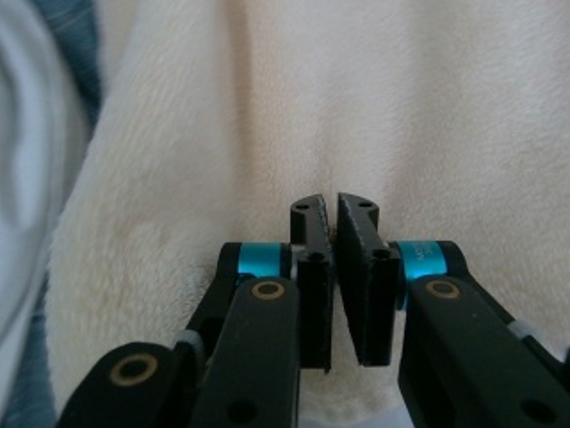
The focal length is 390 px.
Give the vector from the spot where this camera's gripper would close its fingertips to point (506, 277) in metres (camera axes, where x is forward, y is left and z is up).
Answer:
(0.037, -0.076, -0.018)

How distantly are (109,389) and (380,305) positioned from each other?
2.14 inches

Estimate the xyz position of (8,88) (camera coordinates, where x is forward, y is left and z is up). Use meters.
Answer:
(0.227, 0.162, 0.074)

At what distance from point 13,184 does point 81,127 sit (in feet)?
0.183

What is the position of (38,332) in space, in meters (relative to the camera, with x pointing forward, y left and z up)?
(0.197, 0.125, -0.060)

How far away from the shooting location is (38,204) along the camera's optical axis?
0.207 metres

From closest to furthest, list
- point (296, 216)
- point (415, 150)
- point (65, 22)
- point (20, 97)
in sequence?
point (296, 216) < point (415, 150) < point (20, 97) < point (65, 22)

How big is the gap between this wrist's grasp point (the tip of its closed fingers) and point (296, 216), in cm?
1.1

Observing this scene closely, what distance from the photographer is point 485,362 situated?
5.4cm

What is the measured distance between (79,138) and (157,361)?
0.726 ft

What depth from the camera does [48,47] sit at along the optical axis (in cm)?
25.1

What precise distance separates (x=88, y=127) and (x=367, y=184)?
7.36 inches

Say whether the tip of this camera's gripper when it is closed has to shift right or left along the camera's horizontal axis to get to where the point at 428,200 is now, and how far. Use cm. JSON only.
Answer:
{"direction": "right", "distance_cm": 5.1}

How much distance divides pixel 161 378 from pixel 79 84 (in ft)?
0.882

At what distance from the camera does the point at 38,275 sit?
7.95 inches

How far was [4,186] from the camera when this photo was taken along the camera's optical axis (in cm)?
20.2

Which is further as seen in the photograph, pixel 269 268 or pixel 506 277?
pixel 506 277

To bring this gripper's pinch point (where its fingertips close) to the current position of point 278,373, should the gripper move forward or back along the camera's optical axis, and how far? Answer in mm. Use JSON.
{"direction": "back", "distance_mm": 59}

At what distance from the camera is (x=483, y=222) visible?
6.34 inches

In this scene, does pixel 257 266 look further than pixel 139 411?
Yes

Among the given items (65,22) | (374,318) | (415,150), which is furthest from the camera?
(65,22)

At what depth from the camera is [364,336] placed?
85mm

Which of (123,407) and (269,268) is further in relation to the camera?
(269,268)

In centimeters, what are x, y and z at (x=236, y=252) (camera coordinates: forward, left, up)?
(9.1, 1.1, -0.9)

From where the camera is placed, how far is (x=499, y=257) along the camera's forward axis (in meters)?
0.154

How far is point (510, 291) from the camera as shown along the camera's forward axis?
146mm
